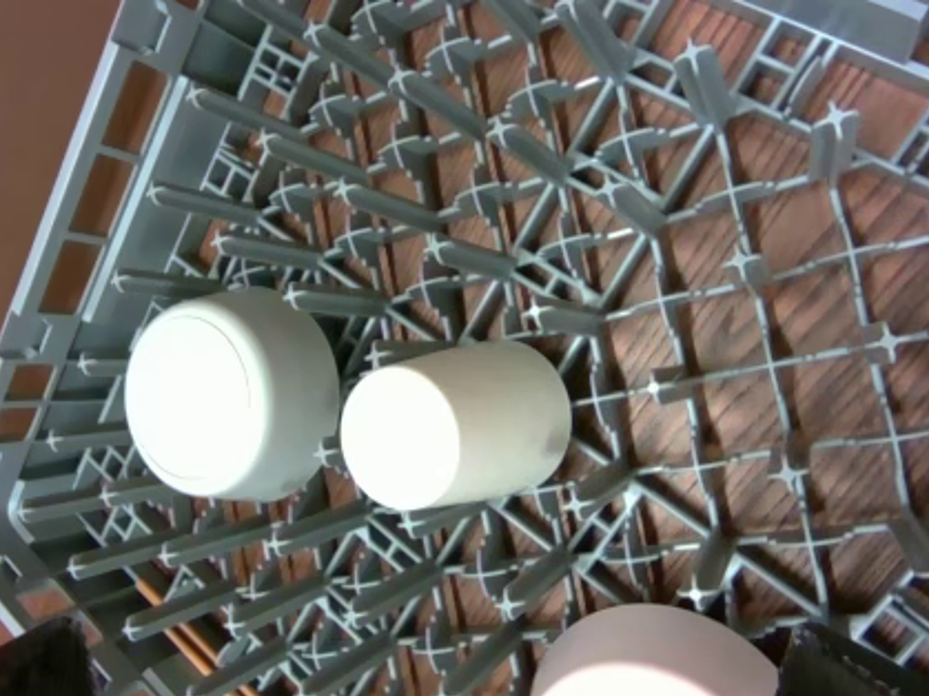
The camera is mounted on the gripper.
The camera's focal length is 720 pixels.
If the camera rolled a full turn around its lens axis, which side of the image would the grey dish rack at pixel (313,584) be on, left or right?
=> left
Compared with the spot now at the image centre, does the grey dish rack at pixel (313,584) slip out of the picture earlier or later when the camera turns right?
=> earlier
